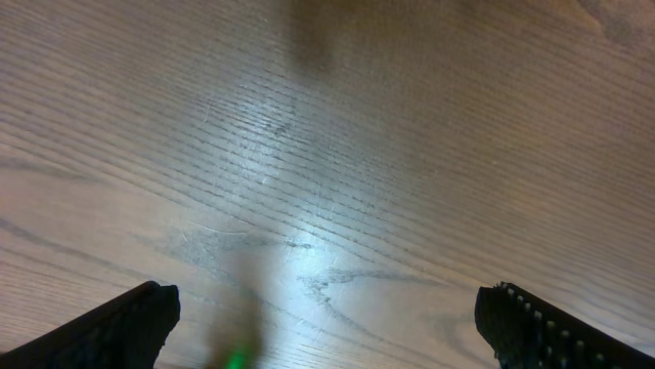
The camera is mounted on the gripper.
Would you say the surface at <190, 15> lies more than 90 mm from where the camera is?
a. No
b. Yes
b
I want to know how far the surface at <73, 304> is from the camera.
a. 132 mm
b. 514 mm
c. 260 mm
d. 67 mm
c
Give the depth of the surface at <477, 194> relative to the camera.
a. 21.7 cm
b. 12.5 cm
a
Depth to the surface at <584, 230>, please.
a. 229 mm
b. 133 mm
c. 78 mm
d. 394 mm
a
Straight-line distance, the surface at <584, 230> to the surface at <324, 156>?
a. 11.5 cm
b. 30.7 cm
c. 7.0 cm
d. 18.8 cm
d
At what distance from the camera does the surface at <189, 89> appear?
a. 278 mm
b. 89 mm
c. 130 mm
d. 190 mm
d
